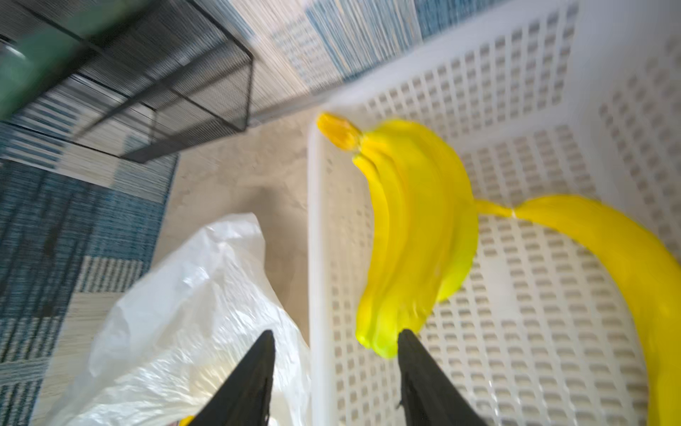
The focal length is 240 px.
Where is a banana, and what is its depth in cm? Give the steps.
Pixel: (412, 169)
Endpoints: (388, 121), (424, 322)
Span in the image = √((424 − 388)² + (322 − 121)²) = 204 px
True span ≈ 16.0 cm
Depth = focal length × true span / span in the image = 240 × 16.0 / 204 = 18.8 cm
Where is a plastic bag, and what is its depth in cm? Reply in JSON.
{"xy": [183, 326], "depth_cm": 23.7}
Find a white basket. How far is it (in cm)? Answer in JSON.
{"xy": [547, 87], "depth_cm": 21.1}
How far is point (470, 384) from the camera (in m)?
0.209
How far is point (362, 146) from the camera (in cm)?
22.2
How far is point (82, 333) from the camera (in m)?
0.499
